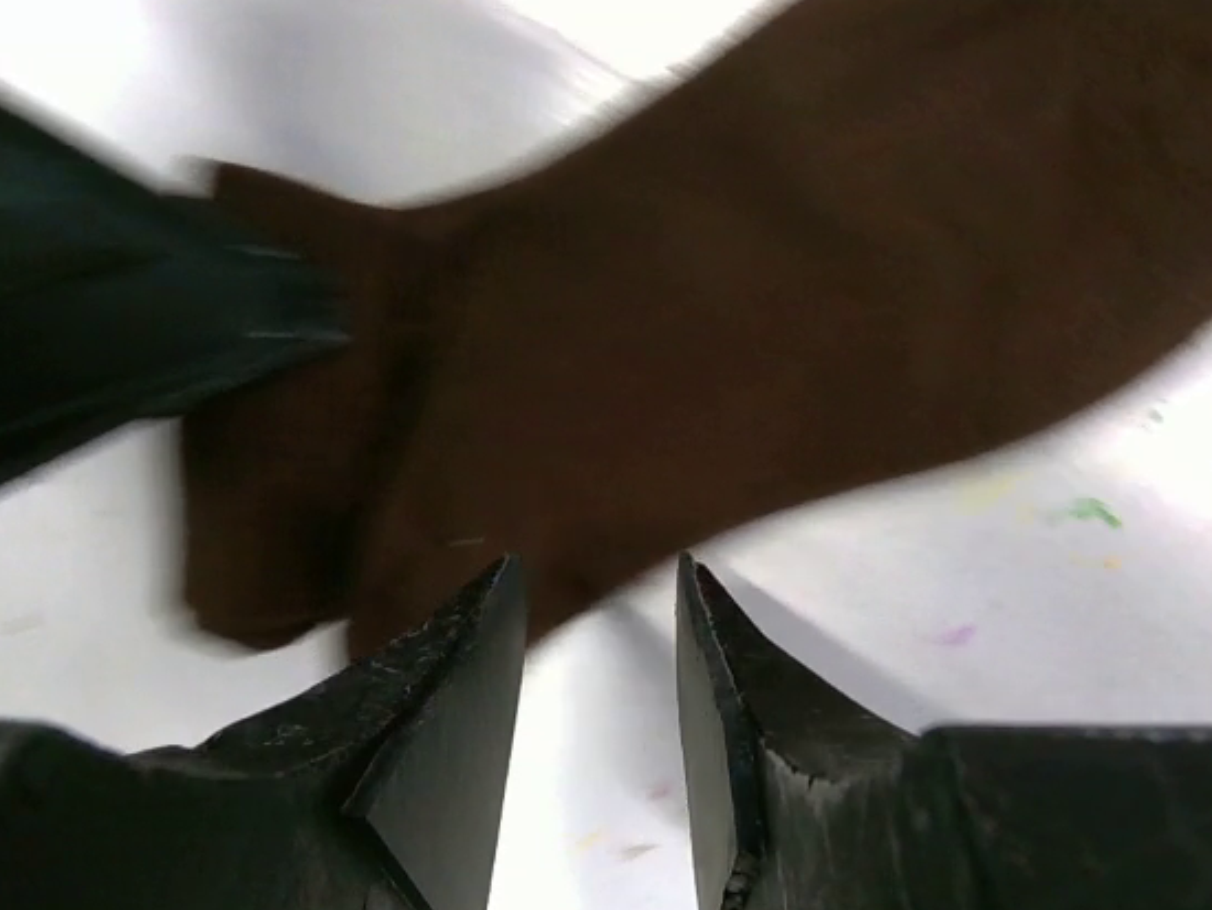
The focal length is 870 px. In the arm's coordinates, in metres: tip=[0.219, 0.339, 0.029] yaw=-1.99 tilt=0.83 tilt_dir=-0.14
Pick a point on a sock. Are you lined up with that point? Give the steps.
Sock: pixel (787, 305)
Spot straight below the gripper: (628, 564)
Offset right in the image ≈ 0.029 m
Offset up in the image ≈ 0.048 m
Image right, in the arm's axes = (cos(yaw), sin(yaw)) = (cos(-1.99), sin(-1.99)) = (-0.407, -0.913)
Image up, in the arm's axes = (-sin(yaw), cos(yaw)) = (0.913, -0.407)
Move = offset right × image right + offset up × image up = 0.029 × (-0.407, -0.913) + 0.048 × (0.913, -0.407) = (0.032, -0.046) m
Target = tip + move = (0.219, 0.339) + (0.032, -0.046) = (0.251, 0.293) m
Length of the move = √(0.032² + (-0.046)²) = 0.056 m
Lined up (within 0.02 m)? 0.056 ≥ 0.02, so no
